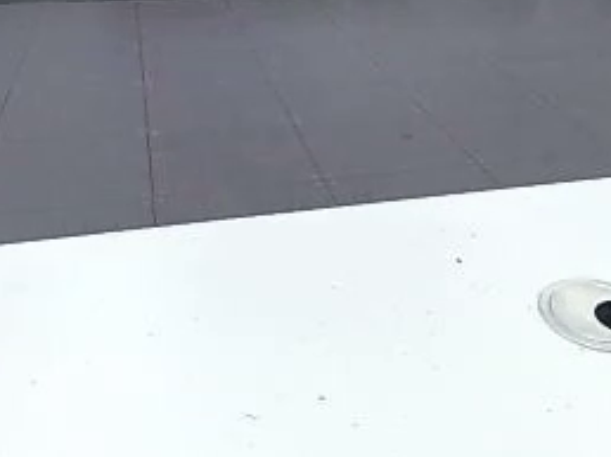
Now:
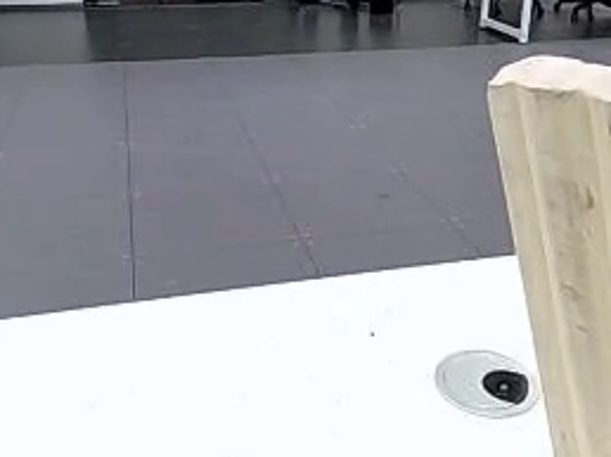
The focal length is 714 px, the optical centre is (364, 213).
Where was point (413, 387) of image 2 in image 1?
[515, 319]
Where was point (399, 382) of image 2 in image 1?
[497, 312]
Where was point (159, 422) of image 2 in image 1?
[231, 352]
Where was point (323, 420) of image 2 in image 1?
[417, 352]
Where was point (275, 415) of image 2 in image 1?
[362, 346]
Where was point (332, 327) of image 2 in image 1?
[412, 253]
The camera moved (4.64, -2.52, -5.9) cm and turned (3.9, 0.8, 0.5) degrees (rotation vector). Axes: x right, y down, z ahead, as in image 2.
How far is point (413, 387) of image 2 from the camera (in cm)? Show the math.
In image 1: (515, 319)
Lens distortion: small
Corrected for the turn = (515, 319) rotated by (-3.9, -0.8, -0.5) degrees = (508, 368)
Disparity in x = 508 - 413 = 95 px
Pixels from centre = 508 - 364 = 144 px
Depth = (focal length × move right - pixels from centre × move ahead) / disparity = (714 × 4.64 - 144 × (-5.9)) / 95 = (3312.96 - (-849.6)) / 95 = 4162.56 / 95 = 43.8 cm
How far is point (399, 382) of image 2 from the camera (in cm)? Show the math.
In image 1: (497, 312)
Lens distortion: small
Corrected for the turn = (497, 312) rotated by (-3.9, -0.8, -0.5) degrees = (489, 361)
Disparity in x = 489 - 399 = 90 px
Pixels from centre = 489 - 364 = 125 px
Depth = (focal length × move right - pixels from centre × move ahead) / disparity = (714 × 4.64 - 125 × (-5.9)) / 90 = (3312.96 - (-737.5)) / 90 = 4050.46 / 90 = 45.0 cm
